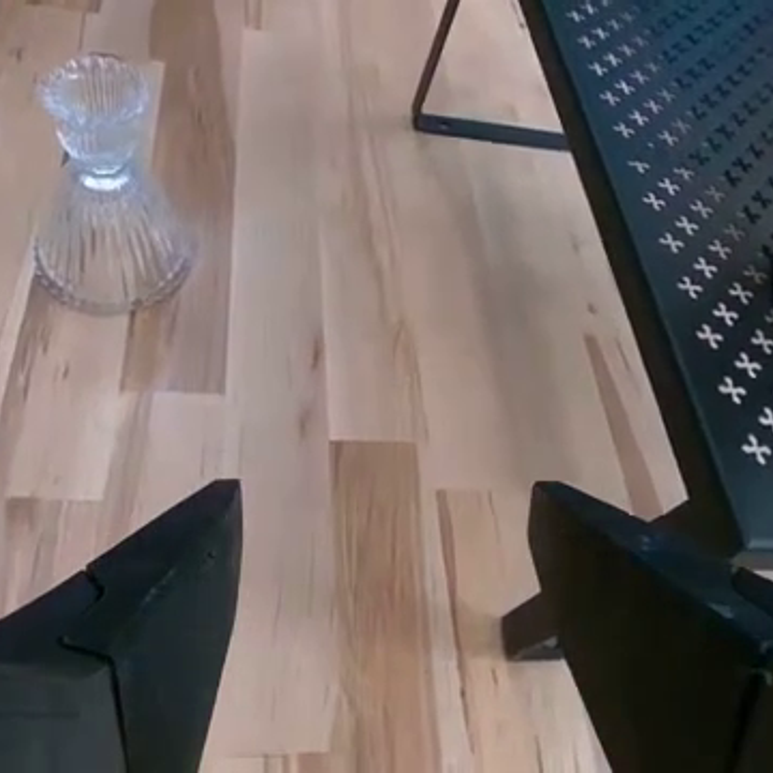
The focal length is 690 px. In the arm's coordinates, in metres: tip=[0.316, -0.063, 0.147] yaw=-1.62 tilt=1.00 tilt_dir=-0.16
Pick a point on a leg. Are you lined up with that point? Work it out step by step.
Leg: at (436, 125)
Going straight down, the gripper lands at: (280, 711)
Gap right in the image ≈ 0.080 m
Gap up in the image ≈ 0.333 m
Image right, in the arm's axes = (cos(yaw), sin(yaw)) = (cos(-1.62), sin(-1.62)) = (-0.049, -0.999)
Image up, in the arm's axes = (-sin(yaw), cos(yaw)) = (0.999, -0.049)
Move = gap right × image right + gap up × image up = 0.080 × (-0.049, -0.999) + 0.333 × (0.999, -0.049) = (0.329, -0.096) m
Target = tip + move = (0.316, -0.063) + (0.329, -0.096) = (0.645, -0.159) m
Length of the move = √(0.329² + (-0.096)²) = 0.343 m
Lined up (within 0.02 m)? 0.343 ≥ 0.02, so no
